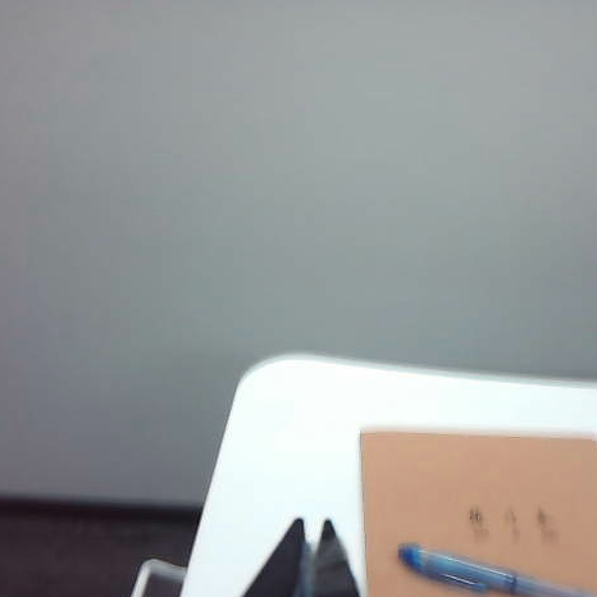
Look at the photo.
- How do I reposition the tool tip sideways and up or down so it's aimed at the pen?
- right by 2 inches / down by 8 inches
